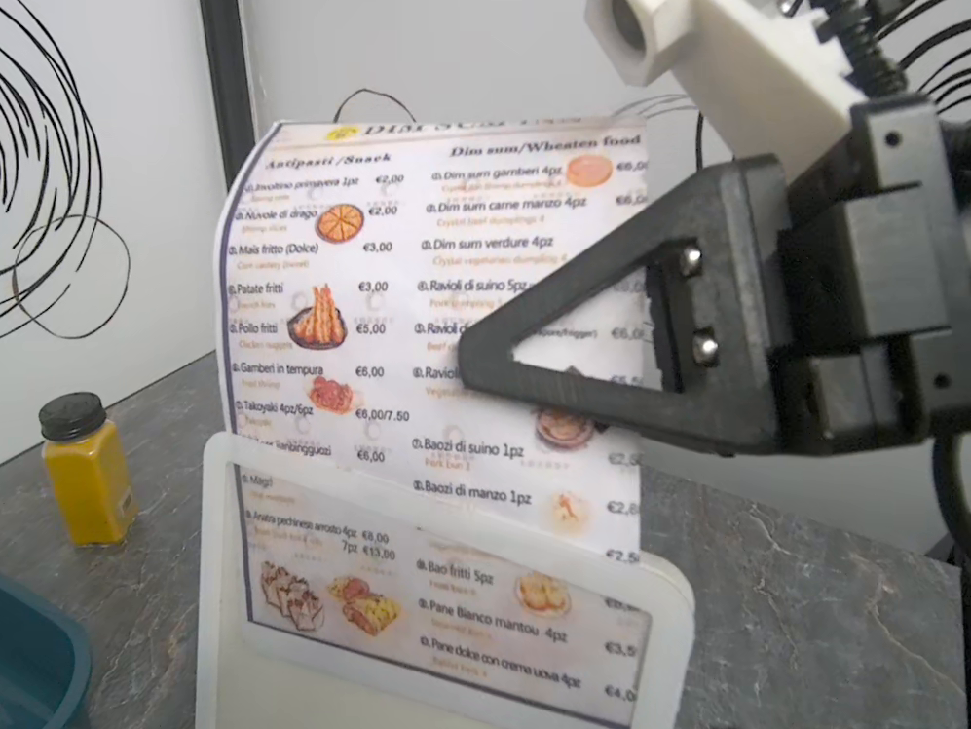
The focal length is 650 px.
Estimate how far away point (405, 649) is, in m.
0.208
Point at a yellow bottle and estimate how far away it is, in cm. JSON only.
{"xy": [82, 449], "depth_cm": 46.3}
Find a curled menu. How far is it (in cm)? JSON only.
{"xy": [388, 230], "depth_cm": 20.5}
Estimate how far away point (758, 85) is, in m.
0.165
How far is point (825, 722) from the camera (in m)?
0.358
